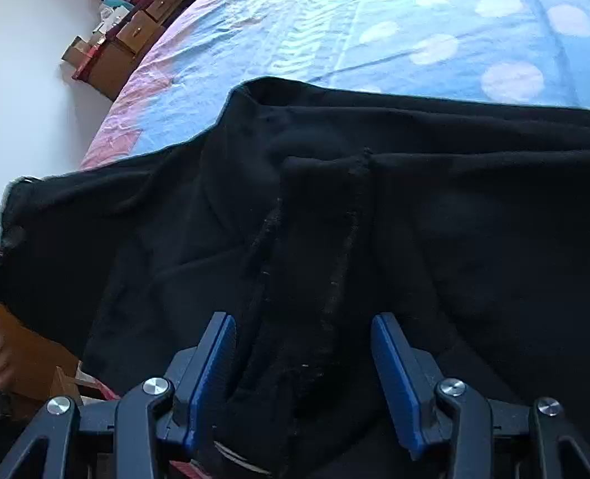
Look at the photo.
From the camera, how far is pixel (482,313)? about 9.6 cm
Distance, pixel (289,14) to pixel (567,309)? about 37.9 cm
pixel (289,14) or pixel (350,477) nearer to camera pixel (350,477)
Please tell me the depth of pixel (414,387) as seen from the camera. about 7.6 cm
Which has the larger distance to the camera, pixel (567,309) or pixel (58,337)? pixel (58,337)
